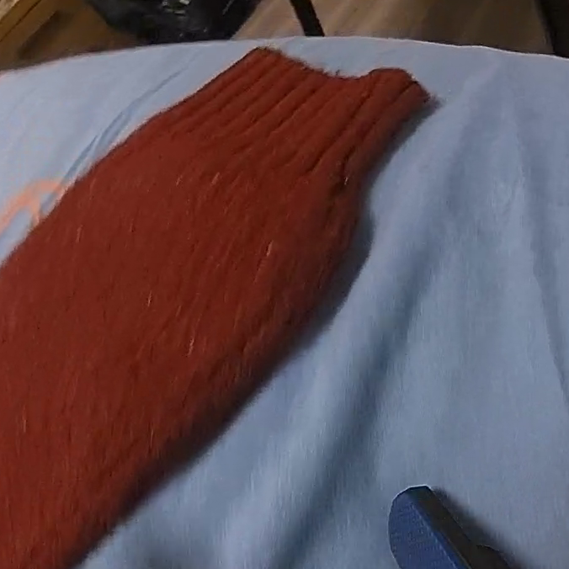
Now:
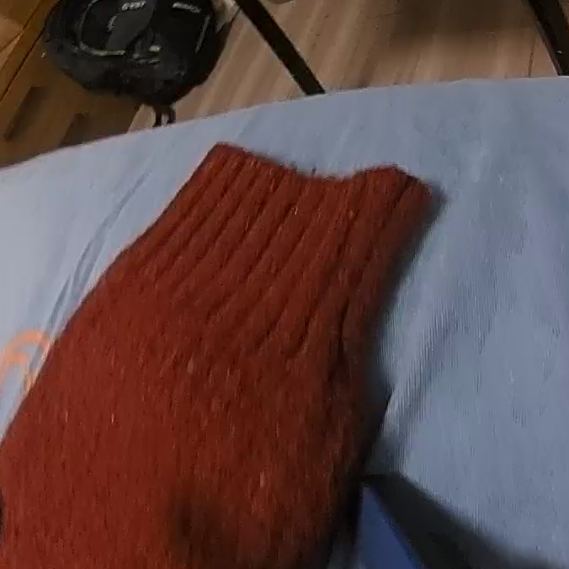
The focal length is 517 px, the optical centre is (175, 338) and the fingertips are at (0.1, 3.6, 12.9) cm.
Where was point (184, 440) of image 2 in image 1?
[200, 229]
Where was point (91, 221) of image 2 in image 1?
[121, 101]
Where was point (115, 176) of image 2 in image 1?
[149, 71]
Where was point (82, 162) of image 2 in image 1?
[113, 63]
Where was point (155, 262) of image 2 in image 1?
[187, 121]
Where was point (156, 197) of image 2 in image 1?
[193, 81]
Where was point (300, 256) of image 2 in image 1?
[318, 119]
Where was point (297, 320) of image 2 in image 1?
[311, 154]
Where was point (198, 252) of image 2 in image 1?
[229, 115]
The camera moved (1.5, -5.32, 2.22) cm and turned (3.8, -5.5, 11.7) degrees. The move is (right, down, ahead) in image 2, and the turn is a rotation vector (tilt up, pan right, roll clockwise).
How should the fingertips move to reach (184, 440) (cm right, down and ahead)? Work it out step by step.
Match in image 1: (200, 229)
Lens distortion: small
Without the rotation = (200, 229) rotated by (-3.8, 5.5, -11.7) degrees = (230, 256)
Shift in y = 256 - 440 = -184 px
Pixels from centre = 256 - 338 = -82 px
Depth = (focal length * move down - pixels from centre * move ahead) / shift = (517 * (-5.32) - (-82) * 2.22) / (-184) = (-2750.44 - (-182.04)) / (-184) = -2568.4 / (-184) = 14.0 cm
Right of the camera = (x - centre x) * depth / focal length = (184 - 175) * 14.0 / 517 = 0.2 cm
Down from the camera = (y - centre y) * depth / focal length = (440 - 338) * 14.0 / 517 = 2.8 cm
From the fingertips = (right, down, depth) - fingertips = (0.2, 2.8, 14.0) - (0.1, 3.6, 12.9) = (0.1, -0.8, 1.1) cm
Is that point where the fingertips would close? maybe
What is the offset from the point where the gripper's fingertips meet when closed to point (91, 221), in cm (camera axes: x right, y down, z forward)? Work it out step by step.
Match in image 1: (121, 101)
Lens distortion: too large to triangulate
Depth by eye ~ 28.2 cm
Right of the camera ~ -4.7 cm
Down from the camera ~ -6.5 cm
From the fingertips = (right, down, depth) - fingertips = (-4.7, -6.5, 28.2) - (0.1, 3.6, 12.9) = (-4.8, -10.1, 15.3) cm
Is that point where the fingertips would close? no
